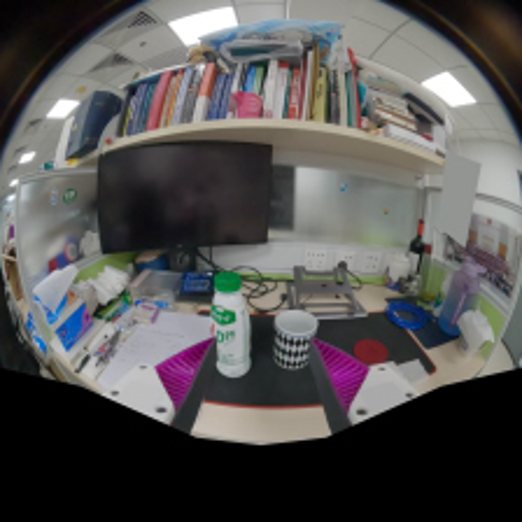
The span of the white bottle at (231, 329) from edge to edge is 2 inches.
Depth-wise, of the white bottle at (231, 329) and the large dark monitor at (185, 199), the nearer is the white bottle.
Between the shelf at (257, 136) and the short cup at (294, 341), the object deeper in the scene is the shelf.
